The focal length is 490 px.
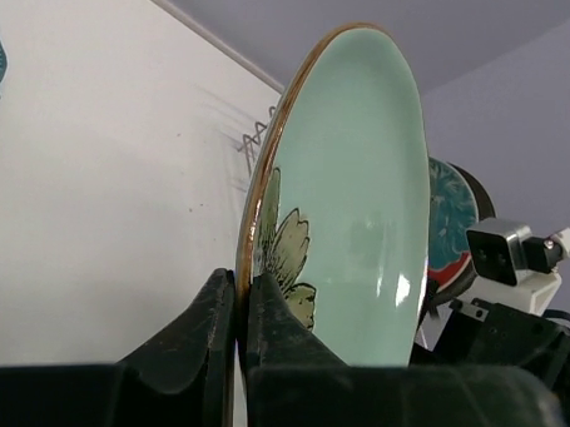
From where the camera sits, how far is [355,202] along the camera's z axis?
8.43 inches

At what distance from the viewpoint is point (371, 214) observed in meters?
0.224

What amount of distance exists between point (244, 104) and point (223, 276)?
597mm

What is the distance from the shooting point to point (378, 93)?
0.209m

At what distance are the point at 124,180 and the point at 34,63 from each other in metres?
0.124

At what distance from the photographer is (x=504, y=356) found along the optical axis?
303 millimetres

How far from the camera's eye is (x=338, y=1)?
721mm

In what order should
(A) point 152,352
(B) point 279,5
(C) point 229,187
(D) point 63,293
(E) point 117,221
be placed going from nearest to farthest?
(A) point 152,352, (D) point 63,293, (E) point 117,221, (C) point 229,187, (B) point 279,5

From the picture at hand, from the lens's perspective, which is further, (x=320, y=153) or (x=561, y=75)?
(x=561, y=75)

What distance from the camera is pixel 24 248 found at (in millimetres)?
340

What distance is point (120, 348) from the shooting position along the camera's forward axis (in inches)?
14.69

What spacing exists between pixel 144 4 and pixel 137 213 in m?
0.295

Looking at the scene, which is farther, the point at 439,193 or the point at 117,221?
the point at 439,193

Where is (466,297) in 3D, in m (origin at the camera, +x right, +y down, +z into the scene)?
(0.135, 0.063, 0.367)

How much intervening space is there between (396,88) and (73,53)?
0.360 metres

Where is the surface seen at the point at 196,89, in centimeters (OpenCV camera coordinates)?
(-11.1, -15.4, 61.2)

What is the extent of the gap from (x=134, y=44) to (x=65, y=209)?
0.247 m

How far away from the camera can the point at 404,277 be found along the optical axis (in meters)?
0.249

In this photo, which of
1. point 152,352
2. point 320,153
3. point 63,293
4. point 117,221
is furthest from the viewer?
point 117,221

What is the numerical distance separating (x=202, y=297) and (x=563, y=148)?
2.738 ft

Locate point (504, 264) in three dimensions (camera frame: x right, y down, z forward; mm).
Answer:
(149, 35, 337)

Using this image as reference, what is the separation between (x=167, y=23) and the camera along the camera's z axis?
619mm

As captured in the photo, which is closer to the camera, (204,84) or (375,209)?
(375,209)
